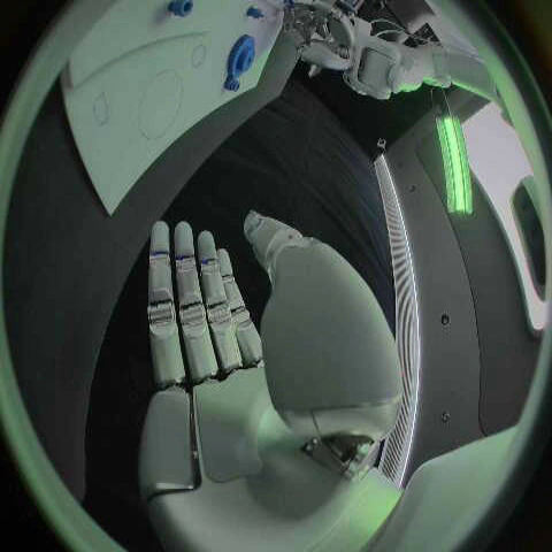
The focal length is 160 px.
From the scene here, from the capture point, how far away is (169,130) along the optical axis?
0.442ft

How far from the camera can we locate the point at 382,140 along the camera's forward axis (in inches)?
77.79
